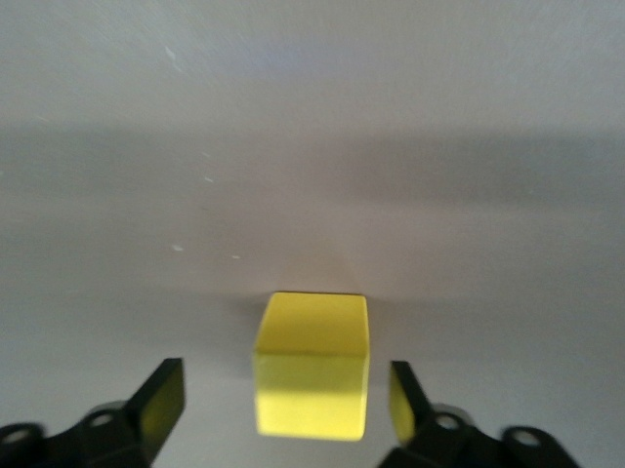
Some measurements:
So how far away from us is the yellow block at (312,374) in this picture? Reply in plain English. The depth of the yellow block at (312,374) is 157mm.
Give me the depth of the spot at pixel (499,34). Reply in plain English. From where the picture was taken, the spot at pixel (499,34) is about 150mm away.
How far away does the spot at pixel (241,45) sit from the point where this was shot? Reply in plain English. The estimated depth of the spot at pixel (241,45) from the camera is 159mm.
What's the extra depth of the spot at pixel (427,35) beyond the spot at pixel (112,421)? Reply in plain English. The spot at pixel (427,35) sits deeper in the scene than the spot at pixel (112,421), by 45mm.
